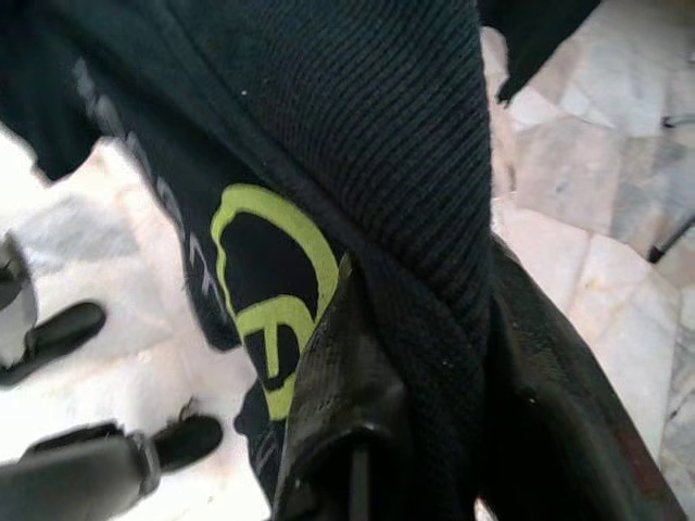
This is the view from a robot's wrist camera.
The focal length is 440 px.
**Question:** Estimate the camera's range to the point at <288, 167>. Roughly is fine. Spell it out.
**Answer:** three inches

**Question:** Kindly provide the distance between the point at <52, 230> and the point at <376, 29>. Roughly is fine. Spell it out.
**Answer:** thirty-five inches

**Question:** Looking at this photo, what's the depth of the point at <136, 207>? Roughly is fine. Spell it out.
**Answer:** thirty-two inches

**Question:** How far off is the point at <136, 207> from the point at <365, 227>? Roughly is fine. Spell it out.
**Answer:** thirty-four inches

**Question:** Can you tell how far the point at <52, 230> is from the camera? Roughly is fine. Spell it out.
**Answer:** thirty-one inches

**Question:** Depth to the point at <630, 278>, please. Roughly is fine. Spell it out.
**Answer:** thirty-seven inches

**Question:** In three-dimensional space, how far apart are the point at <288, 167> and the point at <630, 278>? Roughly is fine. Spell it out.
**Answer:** forty-two inches

